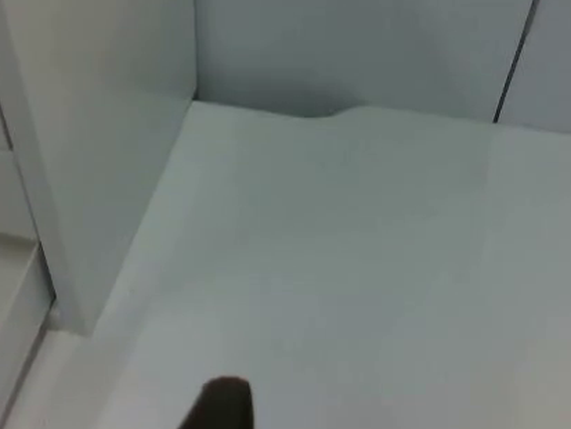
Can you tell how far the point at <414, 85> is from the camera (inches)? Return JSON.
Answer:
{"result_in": 27.6}
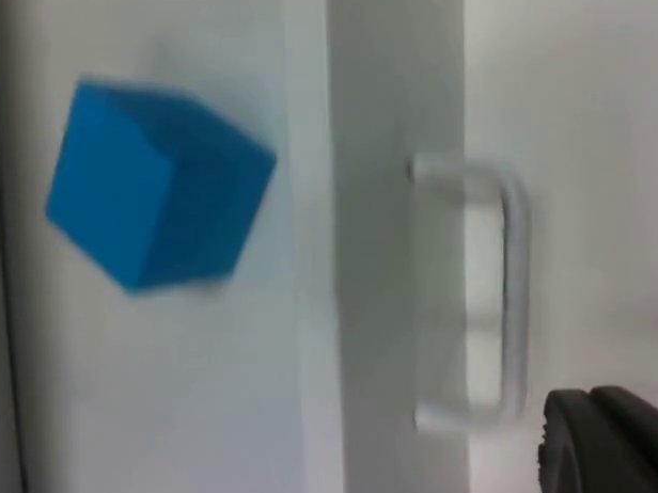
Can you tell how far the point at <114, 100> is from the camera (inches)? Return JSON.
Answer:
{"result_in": 8.5}
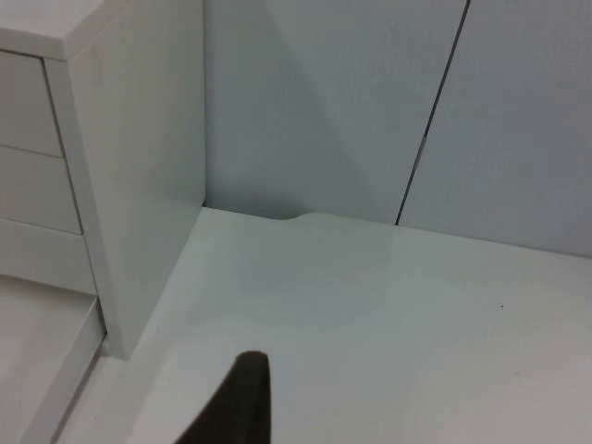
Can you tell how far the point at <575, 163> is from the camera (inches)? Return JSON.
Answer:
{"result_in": 25.7}
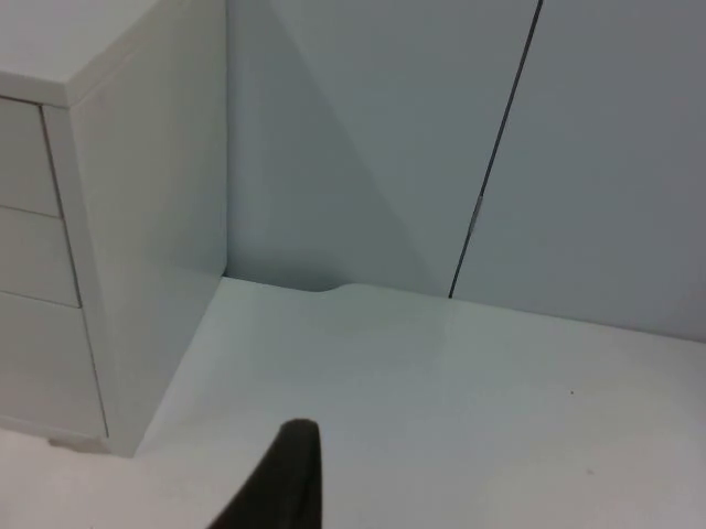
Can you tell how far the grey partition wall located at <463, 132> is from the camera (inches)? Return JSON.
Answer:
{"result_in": 24.9}
